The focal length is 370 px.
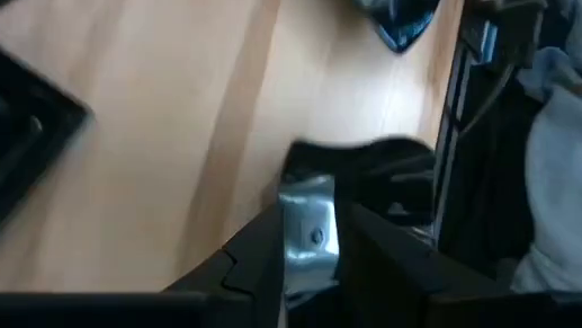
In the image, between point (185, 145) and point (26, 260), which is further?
point (185, 145)

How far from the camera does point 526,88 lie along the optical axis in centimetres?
62.7

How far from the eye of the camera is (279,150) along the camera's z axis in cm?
15.7

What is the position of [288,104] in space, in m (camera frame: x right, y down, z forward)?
(-0.001, -0.026, 0.159)

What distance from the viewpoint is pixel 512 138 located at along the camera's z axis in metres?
0.595

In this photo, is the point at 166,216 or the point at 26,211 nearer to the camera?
the point at 26,211

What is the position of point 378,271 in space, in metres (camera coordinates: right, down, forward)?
(0.019, 0.023, 0.078)

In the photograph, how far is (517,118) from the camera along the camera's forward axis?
1.971 ft

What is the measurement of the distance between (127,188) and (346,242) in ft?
0.240

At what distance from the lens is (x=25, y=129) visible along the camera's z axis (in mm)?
92

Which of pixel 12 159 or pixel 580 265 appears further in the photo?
pixel 580 265

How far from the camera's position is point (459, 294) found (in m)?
0.058

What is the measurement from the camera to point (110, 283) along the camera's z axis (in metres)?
0.118

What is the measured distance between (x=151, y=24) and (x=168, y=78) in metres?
0.019

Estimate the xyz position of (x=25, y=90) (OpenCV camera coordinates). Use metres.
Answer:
(-0.068, -0.019, 0.090)

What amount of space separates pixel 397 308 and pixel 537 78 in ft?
2.274

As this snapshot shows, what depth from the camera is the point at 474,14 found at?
23.5cm

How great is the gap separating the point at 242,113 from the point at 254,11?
42 mm

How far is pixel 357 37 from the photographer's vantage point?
0.183 metres

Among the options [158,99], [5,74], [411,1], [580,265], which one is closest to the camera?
[5,74]

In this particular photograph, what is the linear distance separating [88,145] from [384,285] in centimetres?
9.5

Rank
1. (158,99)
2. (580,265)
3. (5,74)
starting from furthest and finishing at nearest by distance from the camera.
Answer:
1. (580,265)
2. (158,99)
3. (5,74)
